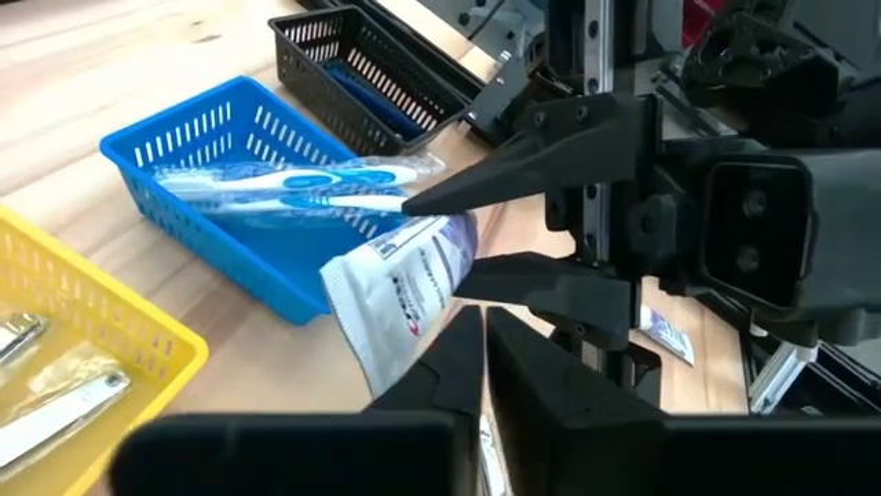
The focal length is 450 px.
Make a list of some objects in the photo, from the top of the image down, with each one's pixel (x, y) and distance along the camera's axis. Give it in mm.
- black plastic basket: [375, 95], 429 mm
- blue plastic basket: [237, 120], 317 mm
- packaged toothbrush: [264, 179], 276 mm
- packaged toothbrush: [351, 205], 296 mm
- yellow plastic basket: [39, 273], 206 mm
- packaged nail clipper: [21, 334], 210 mm
- packaged nail clipper: [40, 411], 196 mm

